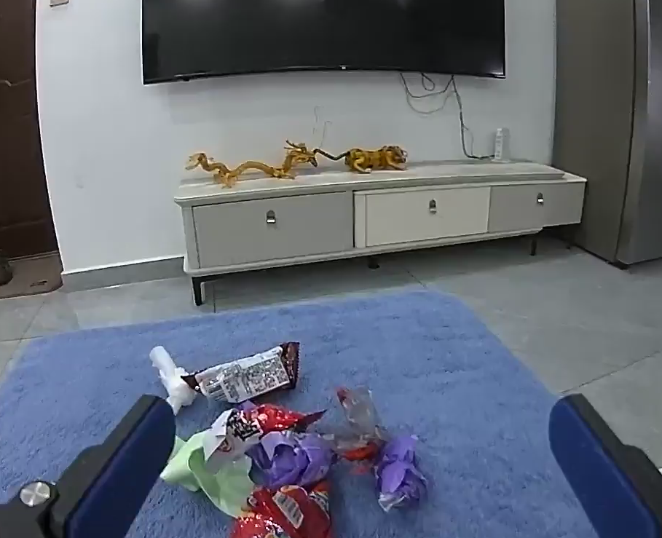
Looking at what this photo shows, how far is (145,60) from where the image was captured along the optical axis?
1.442 metres

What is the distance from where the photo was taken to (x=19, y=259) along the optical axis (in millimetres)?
2103

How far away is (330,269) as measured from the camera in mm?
1883

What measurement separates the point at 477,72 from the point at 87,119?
5.484 feet

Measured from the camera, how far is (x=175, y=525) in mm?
270

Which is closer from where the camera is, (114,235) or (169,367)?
(169,367)

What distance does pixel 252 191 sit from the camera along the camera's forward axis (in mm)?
1521

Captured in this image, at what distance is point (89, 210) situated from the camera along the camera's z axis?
1649 millimetres

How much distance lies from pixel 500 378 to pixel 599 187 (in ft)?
6.128

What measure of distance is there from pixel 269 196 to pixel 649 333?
1.442 metres

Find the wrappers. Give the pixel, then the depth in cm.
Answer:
(282,475), 29.0 cm

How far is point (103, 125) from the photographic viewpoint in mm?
1545

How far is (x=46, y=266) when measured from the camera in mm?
1996

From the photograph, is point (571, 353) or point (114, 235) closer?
point (571, 353)

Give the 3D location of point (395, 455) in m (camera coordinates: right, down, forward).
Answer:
(0.045, 0.133, 0.298)

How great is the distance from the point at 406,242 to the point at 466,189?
0.333 m

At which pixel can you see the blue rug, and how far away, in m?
(443, 359), 0.451 m

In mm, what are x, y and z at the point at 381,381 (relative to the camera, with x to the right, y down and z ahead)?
(48, 109, 423)
